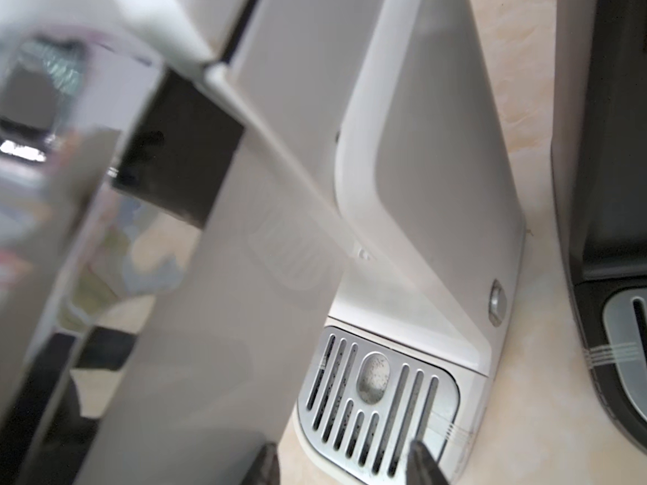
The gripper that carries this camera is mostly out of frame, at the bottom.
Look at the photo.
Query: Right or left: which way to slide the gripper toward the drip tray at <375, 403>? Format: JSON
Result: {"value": "right"}
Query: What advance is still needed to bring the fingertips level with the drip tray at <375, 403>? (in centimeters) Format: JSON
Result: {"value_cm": 9.9}
